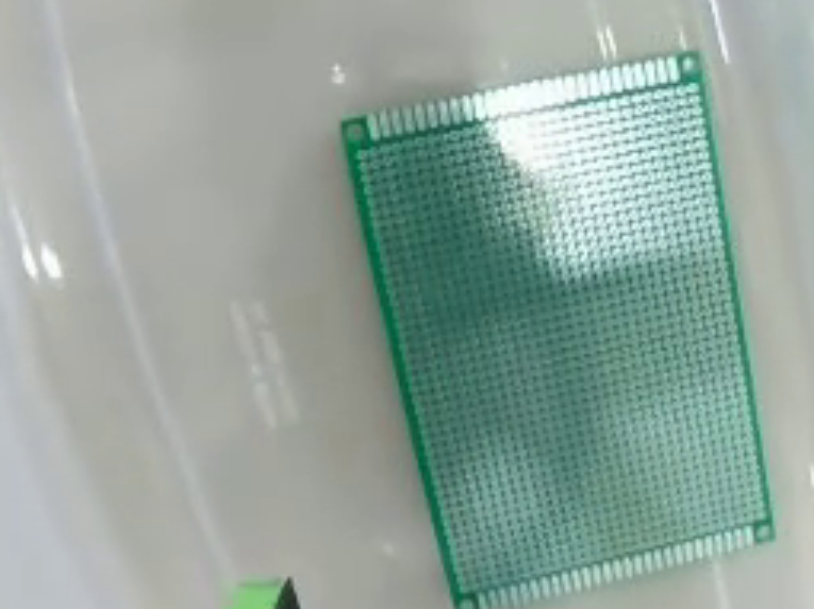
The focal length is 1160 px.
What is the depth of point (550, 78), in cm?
25.0
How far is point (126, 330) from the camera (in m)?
0.243
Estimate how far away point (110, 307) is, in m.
0.241
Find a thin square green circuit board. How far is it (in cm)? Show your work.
Position in the image: (544, 218)
Edges: (519, 86), (617, 577)
Size in pixels = sqrt((617 - 519)**2 + (577 - 86)**2) = 501 px
Actual size ~ 11.8 cm
Distance = focal length * actual size / size in pixels = 1160 * 11.8 / 501 = 27.3 cm
